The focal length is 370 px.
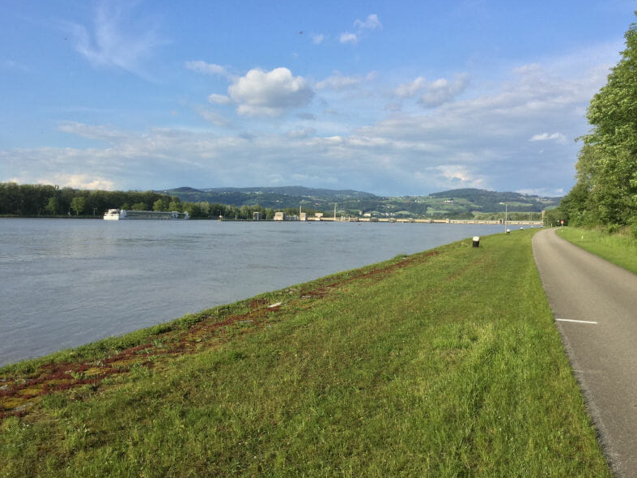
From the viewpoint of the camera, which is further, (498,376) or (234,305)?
(234,305)

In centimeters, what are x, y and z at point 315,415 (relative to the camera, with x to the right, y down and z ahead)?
(-4, 239, 502)

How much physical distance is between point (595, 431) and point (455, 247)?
38.0m

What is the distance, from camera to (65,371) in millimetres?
7306

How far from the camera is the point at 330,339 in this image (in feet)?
27.4

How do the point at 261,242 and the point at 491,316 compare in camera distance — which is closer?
the point at 491,316

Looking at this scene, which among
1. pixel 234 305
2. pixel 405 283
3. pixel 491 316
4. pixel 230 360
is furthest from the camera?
pixel 405 283

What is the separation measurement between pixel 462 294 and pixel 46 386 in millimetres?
12221

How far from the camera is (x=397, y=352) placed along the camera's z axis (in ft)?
24.6

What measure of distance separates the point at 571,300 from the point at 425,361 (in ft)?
29.4

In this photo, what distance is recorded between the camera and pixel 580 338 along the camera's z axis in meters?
8.59

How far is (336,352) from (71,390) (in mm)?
4695

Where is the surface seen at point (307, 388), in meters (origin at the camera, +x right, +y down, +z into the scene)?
(-0.17, 2.37, 5.87)

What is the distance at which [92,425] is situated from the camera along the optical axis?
4.98 metres

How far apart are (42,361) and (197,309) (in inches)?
268

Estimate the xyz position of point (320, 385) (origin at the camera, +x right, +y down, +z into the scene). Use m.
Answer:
(0.04, 2.37, 6.00)

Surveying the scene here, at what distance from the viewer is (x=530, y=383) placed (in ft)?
19.7

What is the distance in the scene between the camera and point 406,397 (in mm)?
5556

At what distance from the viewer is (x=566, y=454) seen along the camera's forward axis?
424cm

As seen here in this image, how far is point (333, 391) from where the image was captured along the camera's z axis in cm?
575

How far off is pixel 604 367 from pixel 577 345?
121cm

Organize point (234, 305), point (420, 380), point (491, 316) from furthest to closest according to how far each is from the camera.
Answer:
point (234, 305) → point (491, 316) → point (420, 380)

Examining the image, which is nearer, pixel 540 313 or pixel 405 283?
pixel 540 313
